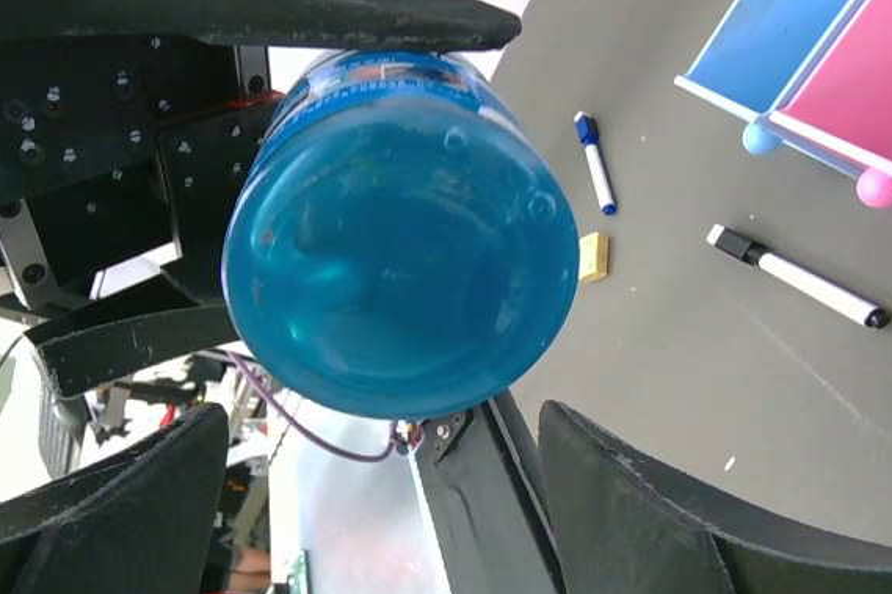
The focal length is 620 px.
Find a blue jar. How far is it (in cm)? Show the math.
Location: (403, 246)
Edge pixels: (251, 172), (567, 306)
Apparent size = sqrt((567 - 251)^2 + (306 - 172)^2) = 343 px
Physical size ≈ 6.1 cm
Distance = focal length * physical size / apparent size = 620 * 6.1 / 343 = 11.0 cm
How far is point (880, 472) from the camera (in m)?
0.267
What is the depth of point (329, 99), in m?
0.106
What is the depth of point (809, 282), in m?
0.309
